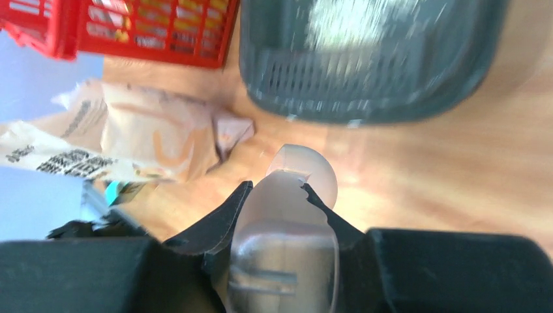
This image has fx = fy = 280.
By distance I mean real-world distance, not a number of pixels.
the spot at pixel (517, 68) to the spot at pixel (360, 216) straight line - 204 mm
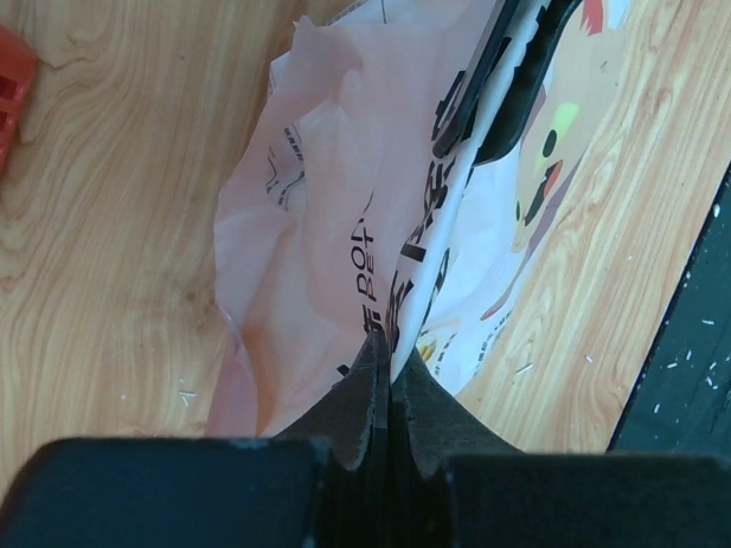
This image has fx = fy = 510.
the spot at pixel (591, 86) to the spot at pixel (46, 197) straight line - 262 mm
